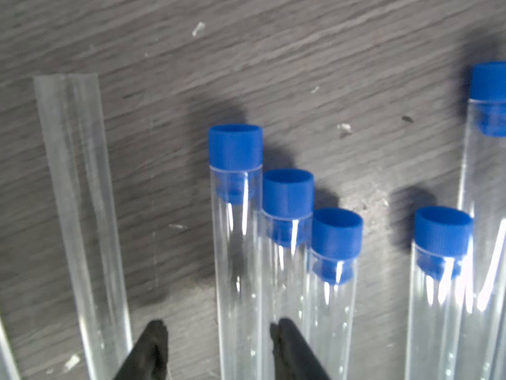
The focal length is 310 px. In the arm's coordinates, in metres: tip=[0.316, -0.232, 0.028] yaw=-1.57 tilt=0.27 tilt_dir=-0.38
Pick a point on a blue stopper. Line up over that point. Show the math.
Blue stopper: pixel (443, 225)
Going straight down, the gripper lands at: (206, 308)
Offset right in the picture ≈ 0.073 m
Offset up in the picture ≈ 0.031 m
Picture right, in the arm's axes = (cos(yaw), sin(yaw)) = (cos(-1.57), sin(-1.57)) = (0.001, -1.000)
Picture up, in the arm's axes = (-sin(yaw), cos(yaw)) = (1.000, 0.001)
Move = offset right * picture right + offset up * picture up = 0.073 * (0.001, -1.000) + 0.031 * (1.000, 0.001) = (0.031, -0.073) m
Target = tip + move = (0.316, -0.232) + (0.031, -0.073) = (0.347, -0.305) m
Distance to move = sqrt(0.031^2 + (-0.073)^2) = 0.079 m
Lined up before the move (within 0.02 m)? 0.079 >= 0.02, so no
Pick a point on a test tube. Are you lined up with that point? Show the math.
Test tube: pixel (235, 140)
Going straight down, the gripper lands at: (206, 308)
Offset right in the picture ≈ 0.007 m
Offset up in the picture ≈ 0.057 m
Picture right, in the arm's axes = (cos(yaw), sin(yaw)) = (cos(-1.57), sin(-1.57)) = (0.001, -1.000)
Picture up, in the arm's axes = (-sin(yaw), cos(yaw)) = (1.000, 0.001)
Move = offset right * picture right + offset up * picture up = 0.007 * (0.001, -1.000) + 0.057 * (1.000, 0.001) = (0.057, -0.007) m
Target = tip + move = (0.316, -0.232) + (0.057, -0.007) = (0.373, -0.239) m
Distance to move = sqrt(0.057^2 + (-0.007)^2) = 0.057 m
Lined up (within 0.02 m)? 0.057 >= 0.02, so no
